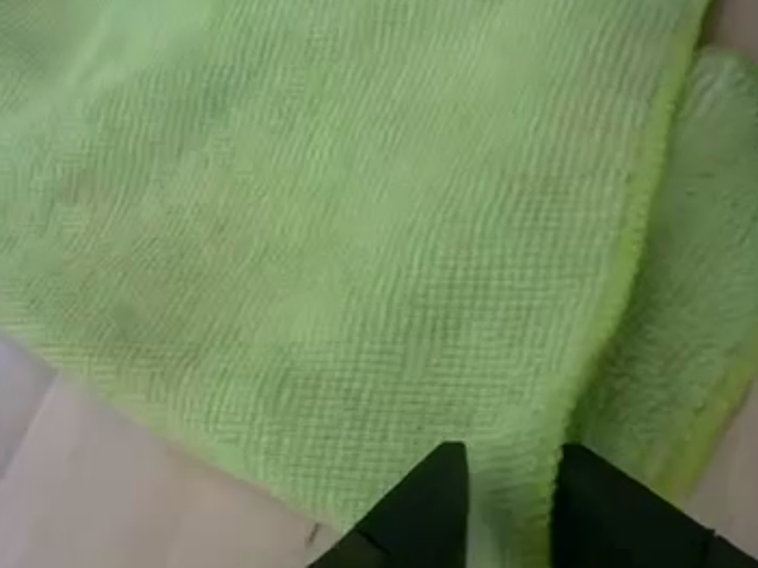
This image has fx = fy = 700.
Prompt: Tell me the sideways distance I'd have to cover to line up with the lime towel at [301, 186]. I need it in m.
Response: 0.044 m left

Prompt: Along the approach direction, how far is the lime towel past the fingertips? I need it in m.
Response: 0.064 m

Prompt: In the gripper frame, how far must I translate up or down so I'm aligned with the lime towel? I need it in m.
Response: 0.038 m up

